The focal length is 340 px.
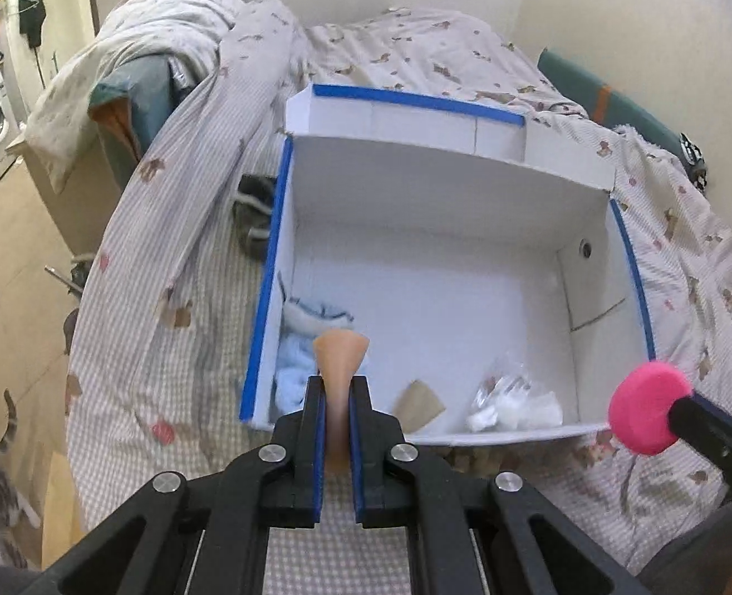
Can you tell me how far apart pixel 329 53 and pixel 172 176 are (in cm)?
85.8

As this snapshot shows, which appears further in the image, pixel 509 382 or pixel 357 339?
pixel 509 382

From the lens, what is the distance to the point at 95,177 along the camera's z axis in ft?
1.77

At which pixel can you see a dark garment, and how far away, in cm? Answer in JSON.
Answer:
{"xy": [251, 212], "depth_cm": 40.3}

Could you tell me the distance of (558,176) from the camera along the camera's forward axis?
0.28 m

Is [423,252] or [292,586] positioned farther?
[423,252]

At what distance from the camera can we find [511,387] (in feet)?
1.03

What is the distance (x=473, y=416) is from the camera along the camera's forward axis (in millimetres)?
289

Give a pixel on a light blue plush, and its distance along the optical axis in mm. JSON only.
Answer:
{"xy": [293, 365], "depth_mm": 273}

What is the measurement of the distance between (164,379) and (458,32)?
143.9 centimetres

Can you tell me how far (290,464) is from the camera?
2.99 inches

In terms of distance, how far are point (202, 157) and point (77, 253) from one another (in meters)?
0.74

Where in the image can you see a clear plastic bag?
[515, 404]

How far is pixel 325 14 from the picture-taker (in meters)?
1.17

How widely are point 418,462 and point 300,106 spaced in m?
0.36

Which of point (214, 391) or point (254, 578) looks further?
point (214, 391)

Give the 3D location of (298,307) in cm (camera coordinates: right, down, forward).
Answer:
(-5.6, 0.8, 27.8)

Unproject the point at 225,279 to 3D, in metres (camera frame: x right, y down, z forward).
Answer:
(-0.158, -0.021, 0.366)

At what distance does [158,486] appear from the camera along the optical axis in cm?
5.9

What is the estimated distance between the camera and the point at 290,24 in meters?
0.89
